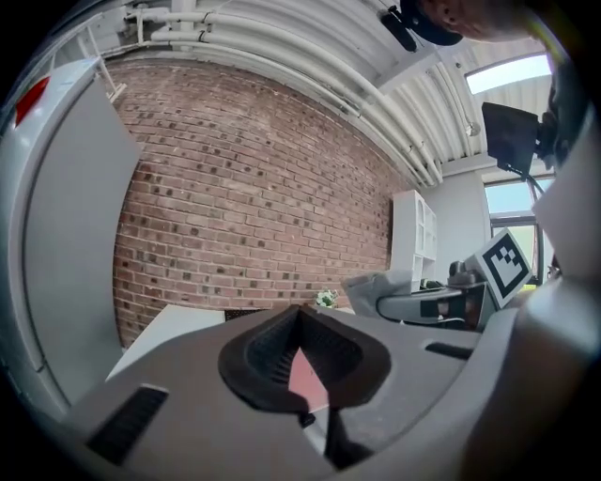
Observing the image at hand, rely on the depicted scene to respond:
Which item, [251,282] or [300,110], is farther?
[300,110]

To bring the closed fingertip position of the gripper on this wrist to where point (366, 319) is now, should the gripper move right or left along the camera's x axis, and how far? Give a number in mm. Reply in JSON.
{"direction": "right", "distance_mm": 38}

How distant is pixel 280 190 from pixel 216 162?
1.350 ft

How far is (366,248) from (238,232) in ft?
3.607

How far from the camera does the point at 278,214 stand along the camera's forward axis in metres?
0.850

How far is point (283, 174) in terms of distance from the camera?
869mm

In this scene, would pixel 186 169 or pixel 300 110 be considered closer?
pixel 186 169

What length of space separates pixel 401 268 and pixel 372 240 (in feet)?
1.379

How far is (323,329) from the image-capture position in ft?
0.249

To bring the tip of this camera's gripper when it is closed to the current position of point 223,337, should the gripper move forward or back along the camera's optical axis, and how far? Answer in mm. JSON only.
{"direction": "back", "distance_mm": 50}

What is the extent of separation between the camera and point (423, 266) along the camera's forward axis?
1.553 meters

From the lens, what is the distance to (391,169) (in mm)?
1589

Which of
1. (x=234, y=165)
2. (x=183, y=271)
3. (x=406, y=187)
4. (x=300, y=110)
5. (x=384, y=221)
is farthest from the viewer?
(x=406, y=187)

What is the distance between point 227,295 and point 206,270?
0.181m

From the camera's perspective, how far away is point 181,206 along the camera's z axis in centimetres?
59.9

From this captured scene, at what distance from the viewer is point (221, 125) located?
2.214ft

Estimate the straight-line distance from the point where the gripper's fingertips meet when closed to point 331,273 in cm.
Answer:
97.7

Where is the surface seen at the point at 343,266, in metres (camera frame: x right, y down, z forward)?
(0.357, 0.229, 1.093)

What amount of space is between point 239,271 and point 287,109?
124.8 centimetres

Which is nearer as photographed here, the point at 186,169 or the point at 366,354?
the point at 366,354

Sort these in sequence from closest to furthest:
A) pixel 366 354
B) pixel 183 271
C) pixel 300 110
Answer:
pixel 366 354, pixel 183 271, pixel 300 110

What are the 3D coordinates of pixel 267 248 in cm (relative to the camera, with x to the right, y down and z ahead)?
(-18.5, 6.2, 81.3)

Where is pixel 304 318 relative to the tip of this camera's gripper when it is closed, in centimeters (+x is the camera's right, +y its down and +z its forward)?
(-0.4, 0.5, -1.5)

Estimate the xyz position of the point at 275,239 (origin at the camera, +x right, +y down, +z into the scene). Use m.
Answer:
(-0.139, 0.007, 0.839)

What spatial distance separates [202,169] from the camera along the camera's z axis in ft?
2.111

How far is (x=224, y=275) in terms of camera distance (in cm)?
69.8

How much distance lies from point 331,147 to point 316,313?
1324 mm
